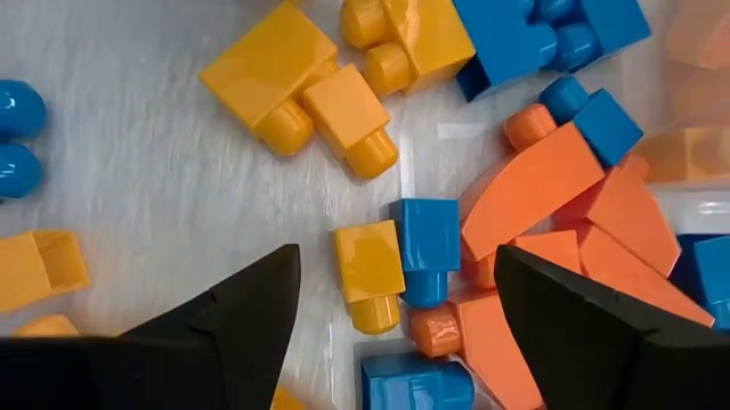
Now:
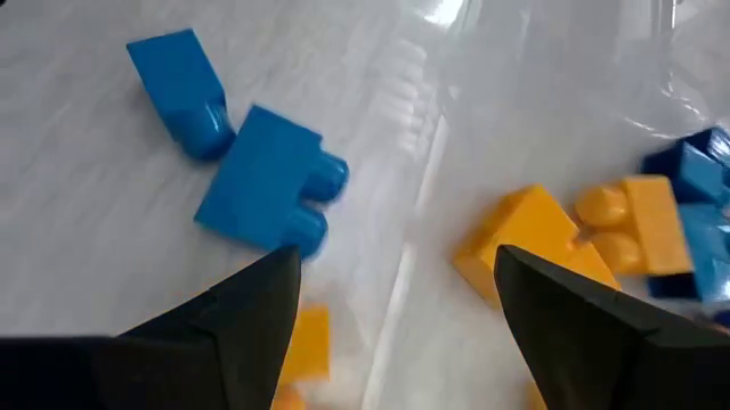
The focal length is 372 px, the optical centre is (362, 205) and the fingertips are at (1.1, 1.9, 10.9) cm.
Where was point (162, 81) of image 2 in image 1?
out of view
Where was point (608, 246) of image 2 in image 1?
[371, 64]
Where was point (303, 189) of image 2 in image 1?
out of view
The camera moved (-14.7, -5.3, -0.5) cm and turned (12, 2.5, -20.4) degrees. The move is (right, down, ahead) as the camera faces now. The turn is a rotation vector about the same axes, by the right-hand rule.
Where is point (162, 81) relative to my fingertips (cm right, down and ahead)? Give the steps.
Match in image 1: out of view, so can't triangulate
Estimated depth ~ 16.8 cm
Right of the camera = (x - centre x) * depth / focal length = (162 - 362) * 16.8 / 372 = -9.0 cm
Down from the camera = (y - centre y) * depth / focal length = (81 - 205) * 16.8 / 372 = -5.6 cm
From the fingertips = (right, down, depth) - fingertips = (-9.0, -5.6, 16.8) - (1.1, 1.9, 10.9) = (-10.1, -7.5, 5.9) cm
Between the fingers? no
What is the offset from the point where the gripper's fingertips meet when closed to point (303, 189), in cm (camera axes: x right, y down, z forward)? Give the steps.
Match in image 1: out of view, so can't triangulate
Estimated depth ~ 18.4 cm
Right of the camera = (x - centre x) * depth / focal length = (303 - 362) * 18.4 / 372 = -2.9 cm
Down from the camera = (y - centre y) * depth / focal length = (189 - 205) * 18.4 / 372 = -0.8 cm
From the fingertips = (right, down, depth) - fingertips = (-2.9, -0.8, 18.4) - (1.1, 1.9, 10.9) = (-4.0, -2.7, 7.5) cm
Between the fingers? no
